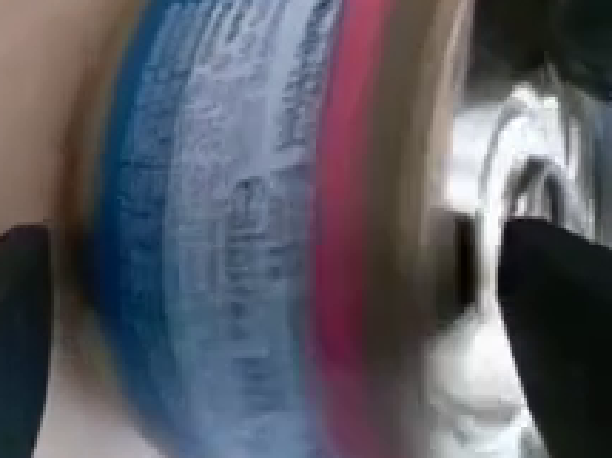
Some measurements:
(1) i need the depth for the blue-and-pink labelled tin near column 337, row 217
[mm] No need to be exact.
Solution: 99 mm
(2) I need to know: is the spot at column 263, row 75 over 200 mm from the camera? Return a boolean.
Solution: False
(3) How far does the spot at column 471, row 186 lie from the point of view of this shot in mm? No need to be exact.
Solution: 105 mm
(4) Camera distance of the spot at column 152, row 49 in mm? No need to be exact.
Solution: 109 mm
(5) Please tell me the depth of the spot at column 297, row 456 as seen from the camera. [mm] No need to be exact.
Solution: 111 mm
